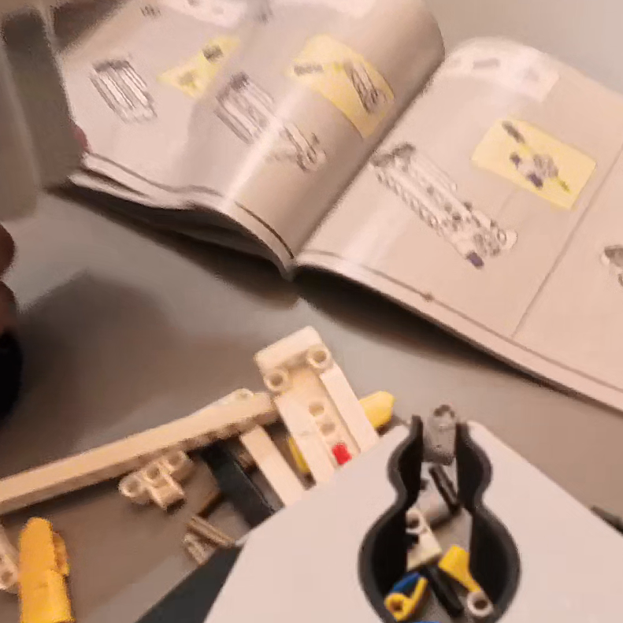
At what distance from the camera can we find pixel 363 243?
240 mm

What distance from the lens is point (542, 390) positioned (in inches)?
8.01

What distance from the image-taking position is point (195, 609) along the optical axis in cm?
8.1

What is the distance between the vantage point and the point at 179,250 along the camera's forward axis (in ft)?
0.960

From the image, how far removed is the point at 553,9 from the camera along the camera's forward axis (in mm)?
321
